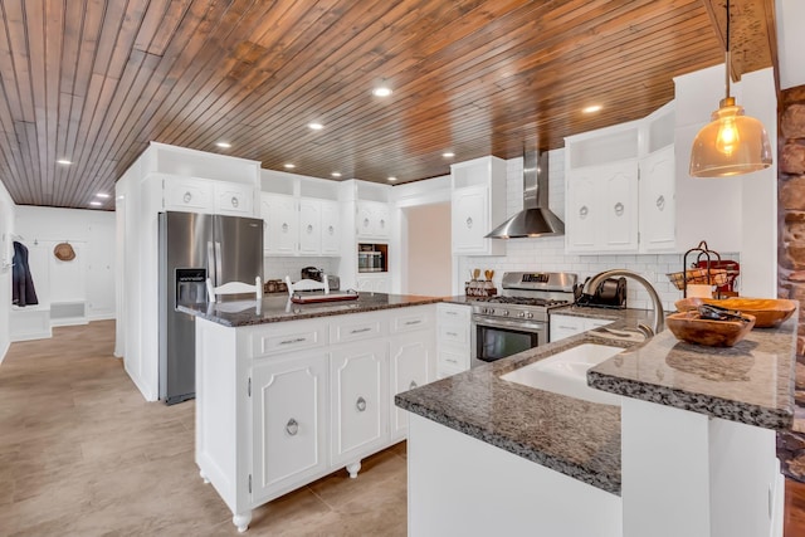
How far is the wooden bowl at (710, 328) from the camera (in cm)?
88.2
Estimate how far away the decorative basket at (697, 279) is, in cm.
181.7
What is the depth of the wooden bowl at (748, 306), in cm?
117.1
